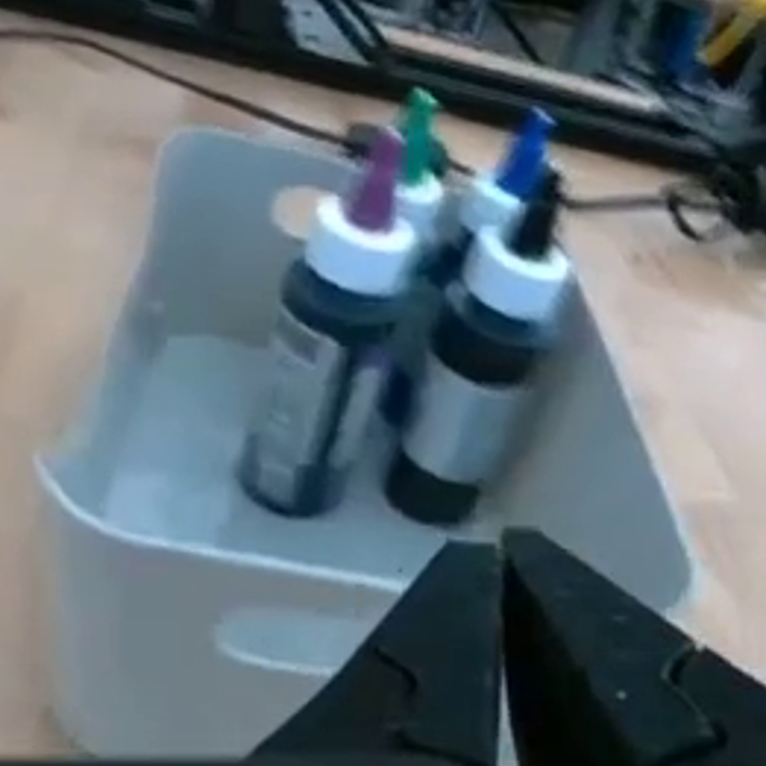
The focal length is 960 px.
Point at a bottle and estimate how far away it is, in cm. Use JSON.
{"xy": [347, 280], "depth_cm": 25.1}
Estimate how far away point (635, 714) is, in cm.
6.5
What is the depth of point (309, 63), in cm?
61.3
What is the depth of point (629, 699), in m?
0.067
